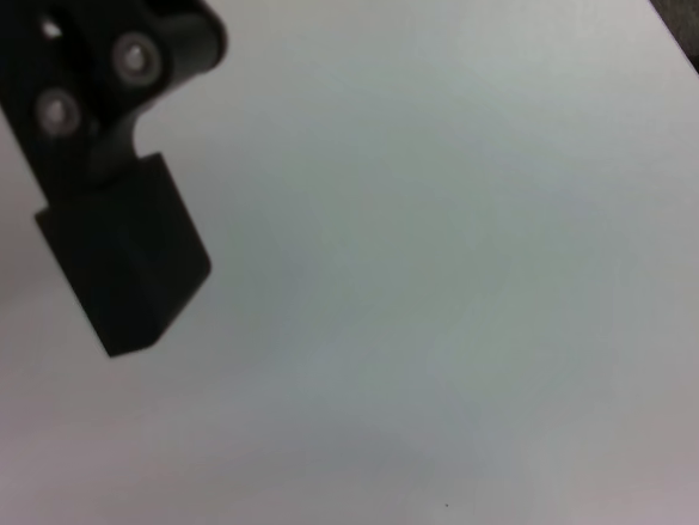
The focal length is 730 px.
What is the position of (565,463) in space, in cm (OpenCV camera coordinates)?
(5.8, 5.4, 19.6)

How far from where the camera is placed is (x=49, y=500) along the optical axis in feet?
0.647

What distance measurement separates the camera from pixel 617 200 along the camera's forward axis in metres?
0.216

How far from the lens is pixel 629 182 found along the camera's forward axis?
0.713ft

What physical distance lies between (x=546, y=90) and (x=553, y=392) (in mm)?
93

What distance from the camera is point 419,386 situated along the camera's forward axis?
0.203 meters

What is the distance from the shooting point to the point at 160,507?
19.6 centimetres

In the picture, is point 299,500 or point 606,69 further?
point 606,69

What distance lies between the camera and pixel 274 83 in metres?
0.230

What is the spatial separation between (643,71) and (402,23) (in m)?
0.076

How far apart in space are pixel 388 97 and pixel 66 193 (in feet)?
0.538

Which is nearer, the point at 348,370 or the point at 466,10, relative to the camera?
the point at 348,370

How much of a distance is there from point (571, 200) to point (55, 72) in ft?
0.567

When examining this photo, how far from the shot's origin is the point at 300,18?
9.32 inches

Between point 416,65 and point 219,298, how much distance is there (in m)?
0.095

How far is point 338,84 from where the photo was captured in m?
0.230

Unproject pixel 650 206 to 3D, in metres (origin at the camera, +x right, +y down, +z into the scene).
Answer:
(0.088, -0.016, 0.215)

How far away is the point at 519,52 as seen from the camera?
231 mm

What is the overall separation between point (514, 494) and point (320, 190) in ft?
0.334

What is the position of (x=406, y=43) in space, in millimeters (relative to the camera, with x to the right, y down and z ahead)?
(18, -69, 233)
